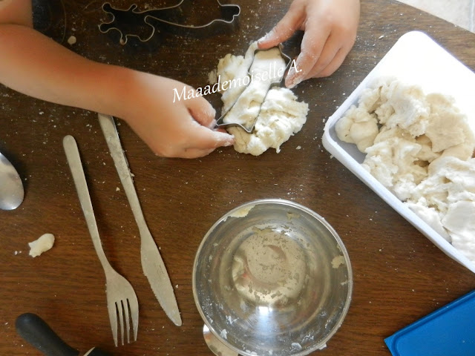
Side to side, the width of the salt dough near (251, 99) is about 0.06m.
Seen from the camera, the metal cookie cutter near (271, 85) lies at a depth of 0.50m.
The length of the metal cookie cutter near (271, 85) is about 0.08m.
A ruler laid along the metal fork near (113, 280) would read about 0.19m.
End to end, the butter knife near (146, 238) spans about 0.20m.
